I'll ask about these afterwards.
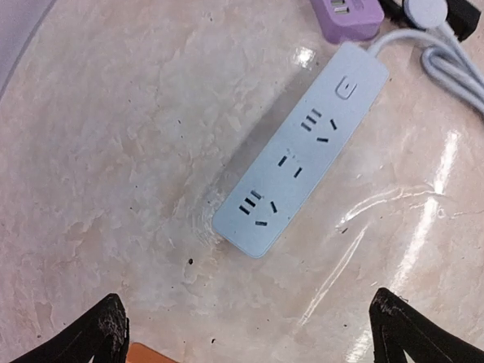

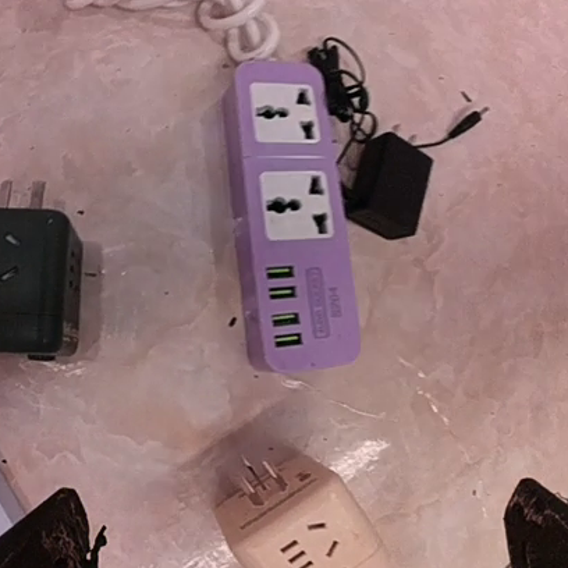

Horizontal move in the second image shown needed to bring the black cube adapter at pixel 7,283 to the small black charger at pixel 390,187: right.
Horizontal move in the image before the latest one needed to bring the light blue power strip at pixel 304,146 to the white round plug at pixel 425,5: right.
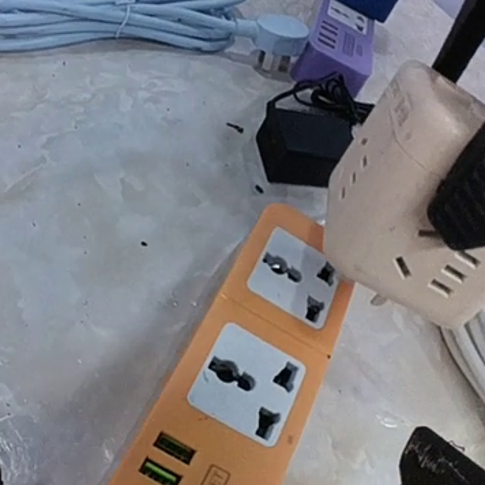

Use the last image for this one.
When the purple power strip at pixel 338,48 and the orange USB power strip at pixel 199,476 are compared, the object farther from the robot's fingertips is the purple power strip.
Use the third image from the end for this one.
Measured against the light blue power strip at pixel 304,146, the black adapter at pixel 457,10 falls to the right in the image.
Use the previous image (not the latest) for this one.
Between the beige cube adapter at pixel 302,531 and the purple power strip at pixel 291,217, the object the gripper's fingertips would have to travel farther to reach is the purple power strip.
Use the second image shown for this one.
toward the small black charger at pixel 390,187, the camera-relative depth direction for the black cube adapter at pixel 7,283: farther
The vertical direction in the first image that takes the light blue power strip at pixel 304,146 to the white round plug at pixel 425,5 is up.
